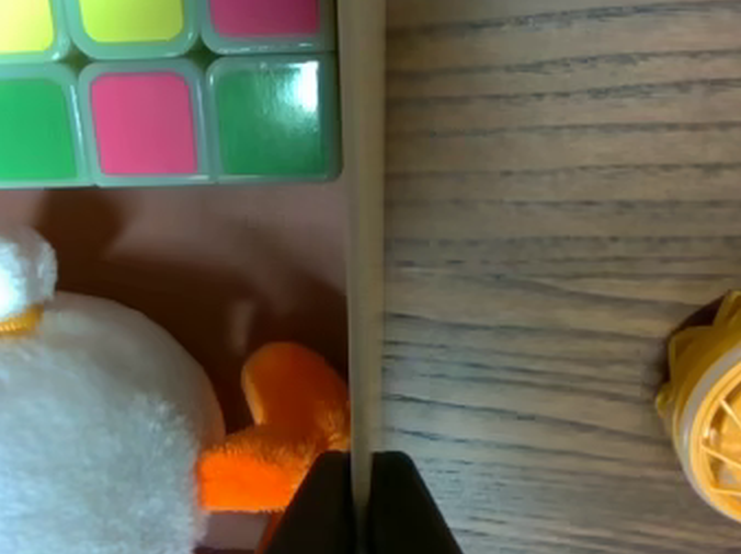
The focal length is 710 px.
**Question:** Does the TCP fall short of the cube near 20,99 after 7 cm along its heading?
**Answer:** no

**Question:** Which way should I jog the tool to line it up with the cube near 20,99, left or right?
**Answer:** left

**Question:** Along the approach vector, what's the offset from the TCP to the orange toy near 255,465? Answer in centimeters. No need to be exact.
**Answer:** roughly 4 cm

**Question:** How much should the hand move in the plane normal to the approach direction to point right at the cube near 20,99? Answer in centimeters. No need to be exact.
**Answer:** 5 cm left; 4 cm up

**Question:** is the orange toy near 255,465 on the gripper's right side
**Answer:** no

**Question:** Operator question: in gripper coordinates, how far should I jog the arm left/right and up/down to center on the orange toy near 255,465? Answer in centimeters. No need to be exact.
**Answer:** 2 cm left; 3 cm down

